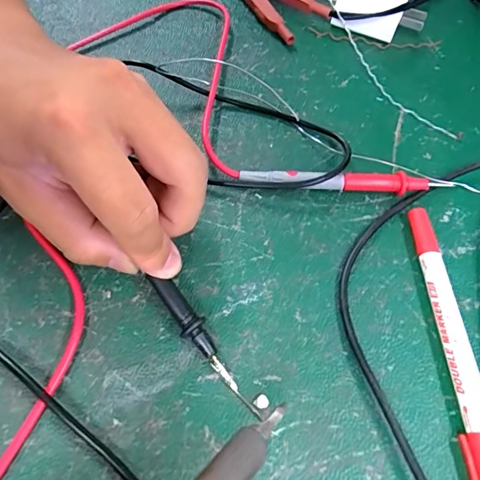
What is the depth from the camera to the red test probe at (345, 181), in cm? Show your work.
Edge pixels: (243, 181), (452, 184)
True size parallel to the image plane ≈ 11.3 cm
Size in the image = √((452 - 243)² + (184 - 181)²) = 209 px
Focal length ≈ 440 px
Depth = focal length × true size / size in the image = 440 × 11.3 / 209 = 23.8 cm
